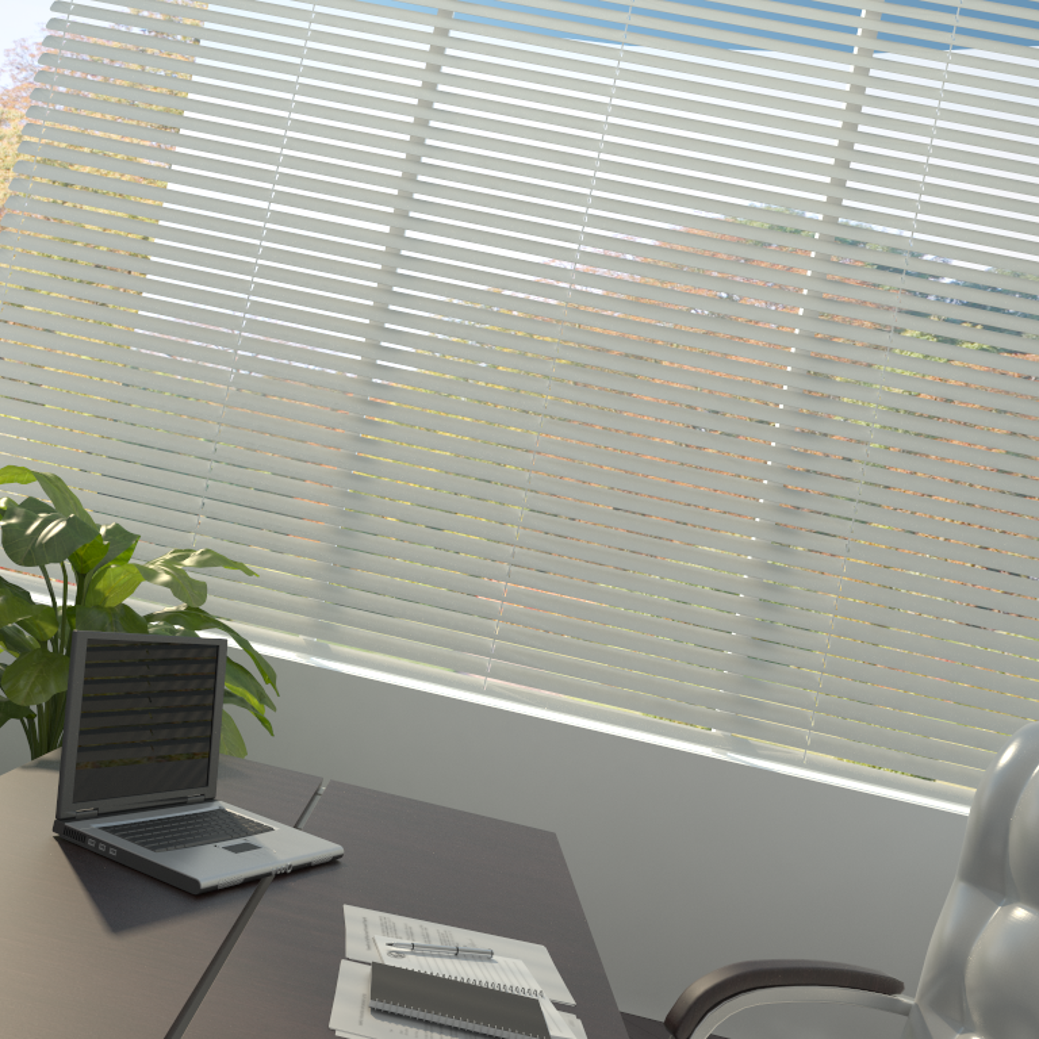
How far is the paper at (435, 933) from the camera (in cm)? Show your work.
Opposite edges: (346, 930), (561, 977)
Physical span ≈ 29.2 cm
Apparent span = √((561 - 346)² + (977 - 930)²) = 220 px
Focal length ≈ 1200 px
Depth = focal length · physical span / apparent span = 1200 · 29.2 / 220 = 159.3 cm
